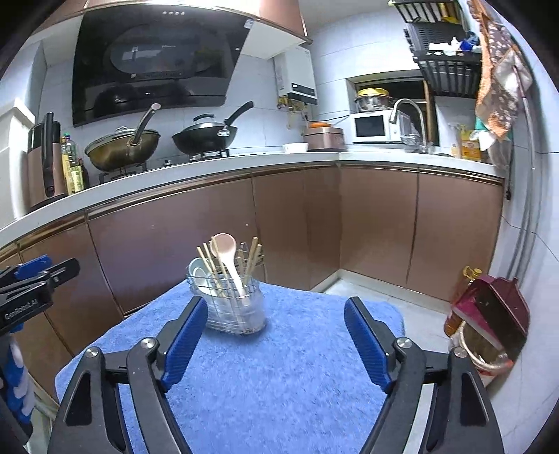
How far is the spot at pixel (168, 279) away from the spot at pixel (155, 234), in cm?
Approximately 15.1 cm.
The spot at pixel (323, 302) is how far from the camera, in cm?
Approximately 47.3 cm.
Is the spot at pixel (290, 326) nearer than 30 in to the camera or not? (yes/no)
Yes.
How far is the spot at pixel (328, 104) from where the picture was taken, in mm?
Approximately 1506 mm.
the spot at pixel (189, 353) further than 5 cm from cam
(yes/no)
Yes.
